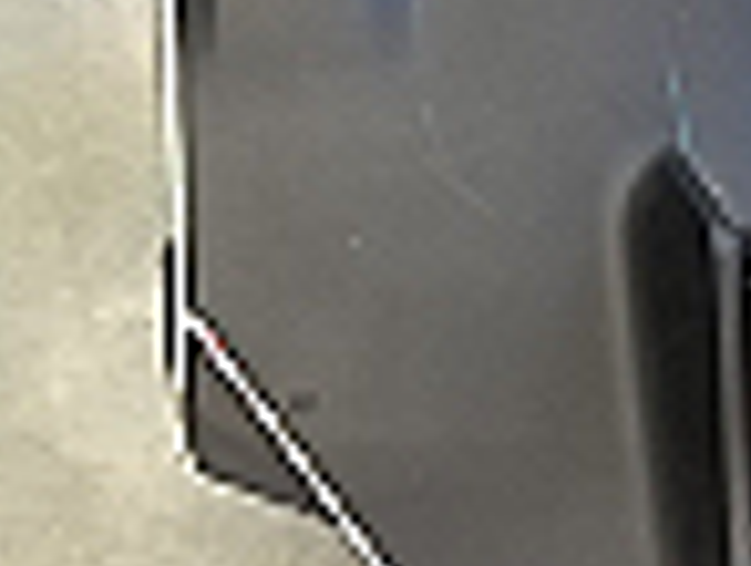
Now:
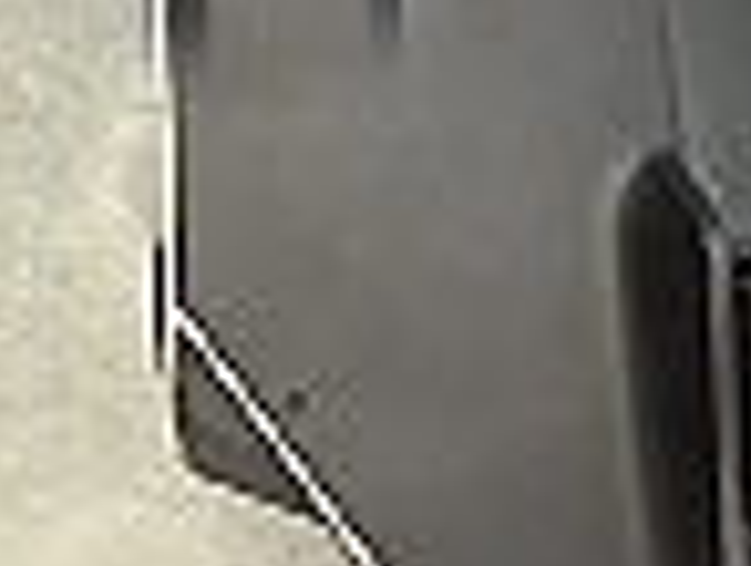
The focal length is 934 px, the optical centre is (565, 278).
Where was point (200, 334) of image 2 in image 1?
[210, 334]
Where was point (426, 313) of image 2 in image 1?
[435, 312]
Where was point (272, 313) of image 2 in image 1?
[281, 312]
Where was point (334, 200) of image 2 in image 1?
[343, 199]
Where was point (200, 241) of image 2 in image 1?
[210, 241]
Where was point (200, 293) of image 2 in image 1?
[210, 292]
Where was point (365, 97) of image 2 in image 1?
[373, 97]
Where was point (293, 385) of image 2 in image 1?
[305, 388]
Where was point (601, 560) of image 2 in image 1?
[610, 559]
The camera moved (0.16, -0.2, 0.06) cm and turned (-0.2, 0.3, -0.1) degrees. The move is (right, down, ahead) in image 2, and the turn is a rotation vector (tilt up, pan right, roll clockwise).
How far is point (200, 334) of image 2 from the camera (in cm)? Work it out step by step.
In image 1: (210, 334)
Lens distortion: small
With the camera's turn undone = (210, 334) rotated by (0.2, -0.3, 0.1) degrees = (204, 330)
Parallax in x = 204 - 200 = 4 px, too small to triangulate
Depth ~ 38.4 cm
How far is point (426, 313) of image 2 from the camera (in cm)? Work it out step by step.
In image 1: (435, 312)
Lens distortion: small
With the camera's turn undone = (435, 312) rotated by (0.2, -0.3, 0.1) degrees = (430, 309)
Parallax in x = 430 - 426 = 4 px, too small to triangulate
Depth ~ 40.1 cm
